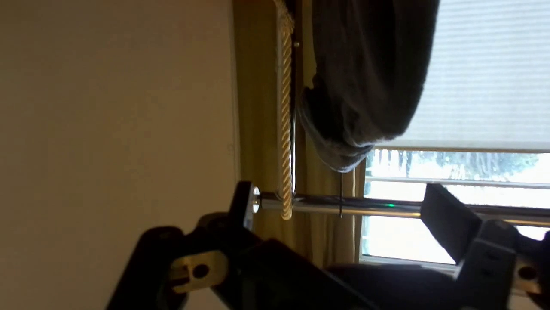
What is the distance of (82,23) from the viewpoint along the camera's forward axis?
1.370 metres

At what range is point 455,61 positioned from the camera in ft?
3.666

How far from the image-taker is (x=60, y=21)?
4.521 feet

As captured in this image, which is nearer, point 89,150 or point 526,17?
point 526,17

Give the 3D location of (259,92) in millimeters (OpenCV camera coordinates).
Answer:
(-66, -238, 1173)

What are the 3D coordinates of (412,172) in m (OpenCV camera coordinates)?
(0.533, 0.062, 1.243)

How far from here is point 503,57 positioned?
1085 millimetres

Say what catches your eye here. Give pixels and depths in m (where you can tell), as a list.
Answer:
- top rail [382,207]: 0.396 m
- thin hanger hook [341,194]
- twisted rope [285,129]

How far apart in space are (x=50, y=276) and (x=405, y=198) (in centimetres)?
178.2

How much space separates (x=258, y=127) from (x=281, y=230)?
0.408 m

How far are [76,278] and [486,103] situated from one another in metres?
2.011

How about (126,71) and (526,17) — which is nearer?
(526,17)

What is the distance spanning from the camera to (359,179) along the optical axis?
1156 millimetres

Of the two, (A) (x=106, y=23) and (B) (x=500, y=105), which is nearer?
(B) (x=500, y=105)

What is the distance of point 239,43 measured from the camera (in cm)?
117.2

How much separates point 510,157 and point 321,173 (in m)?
0.701

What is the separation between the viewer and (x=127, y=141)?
144.1cm

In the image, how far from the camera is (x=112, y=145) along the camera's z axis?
145.4 cm
